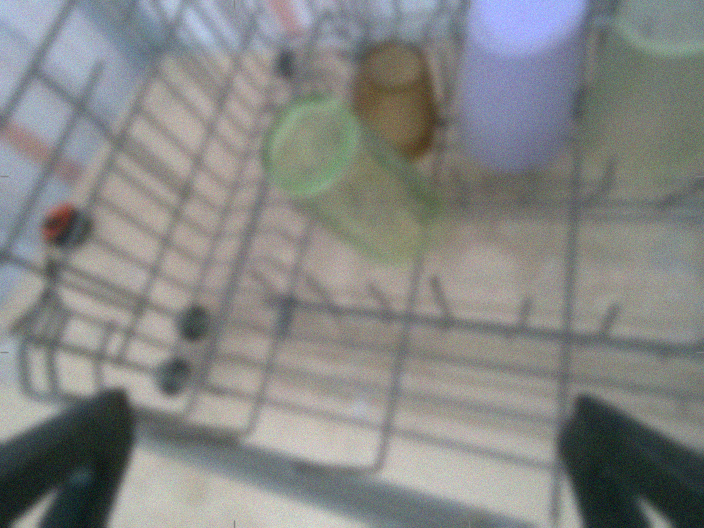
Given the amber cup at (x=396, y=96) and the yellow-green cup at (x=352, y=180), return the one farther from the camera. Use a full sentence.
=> Looking at the amber cup at (x=396, y=96) and the yellow-green cup at (x=352, y=180), the one further back is the amber cup.
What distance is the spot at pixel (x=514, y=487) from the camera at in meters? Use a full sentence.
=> The spot at pixel (x=514, y=487) lies at roughly 0.302 m from the camera.
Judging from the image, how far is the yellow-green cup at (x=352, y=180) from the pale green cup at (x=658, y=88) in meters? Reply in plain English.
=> Straight-line distance, the yellow-green cup at (x=352, y=180) to the pale green cup at (x=658, y=88): 0.169 m.
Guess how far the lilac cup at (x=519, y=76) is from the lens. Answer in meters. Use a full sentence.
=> Measured from the camera, the lilac cup at (x=519, y=76) is 0.254 m away.
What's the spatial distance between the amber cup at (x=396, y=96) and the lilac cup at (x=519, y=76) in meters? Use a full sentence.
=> A string stretched from the amber cup at (x=396, y=96) to the lilac cup at (x=519, y=76) would measure 0.093 m.
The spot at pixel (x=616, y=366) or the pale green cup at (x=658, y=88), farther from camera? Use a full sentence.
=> Measured from the camera, the farther of the spot at pixel (x=616, y=366) and the pale green cup at (x=658, y=88) is the spot at pixel (x=616, y=366).
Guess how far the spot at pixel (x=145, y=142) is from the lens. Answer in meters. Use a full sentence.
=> The camera is separated from the spot at pixel (x=145, y=142) by 0.636 m.
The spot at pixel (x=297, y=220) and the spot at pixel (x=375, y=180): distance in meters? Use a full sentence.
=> The direct distance between the spot at pixel (x=297, y=220) and the spot at pixel (x=375, y=180) works out to 0.207 m.
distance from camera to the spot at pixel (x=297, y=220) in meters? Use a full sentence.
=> The photo places the spot at pixel (x=297, y=220) at a depth of 0.464 m.
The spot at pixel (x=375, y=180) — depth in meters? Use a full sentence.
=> Seen from the camera, the spot at pixel (x=375, y=180) lies at a depth of 0.270 m.
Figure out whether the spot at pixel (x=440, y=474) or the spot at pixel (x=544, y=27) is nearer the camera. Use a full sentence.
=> Of the two, the spot at pixel (x=544, y=27) and the spot at pixel (x=440, y=474), the one nearest the camera is the spot at pixel (x=544, y=27).
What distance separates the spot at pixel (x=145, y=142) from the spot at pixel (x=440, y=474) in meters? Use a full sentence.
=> From the spot at pixel (x=145, y=142) to the spot at pixel (x=440, y=474) it is 0.574 m.
